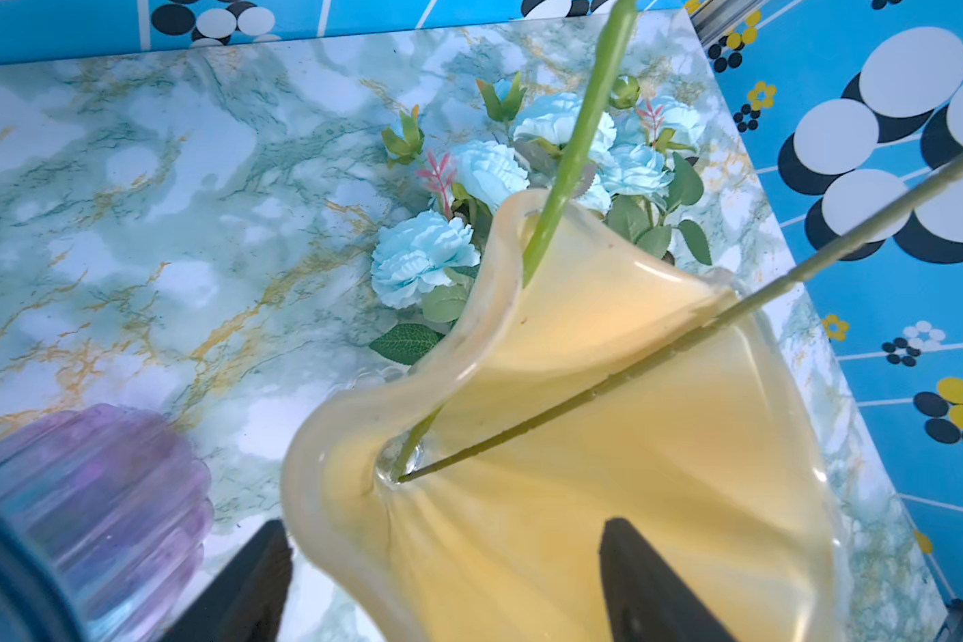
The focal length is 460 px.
1. Grasp planning: width of the small bloom at (425,245)? Tell me briefly.
45 mm
2. How long is it, the small bloom at (425,245)? Tell me briefly.
68 mm.
3. Please tell me the depth of the small bloom at (425,245) as seen from the camera. Tell me briefly.
About 287 mm.
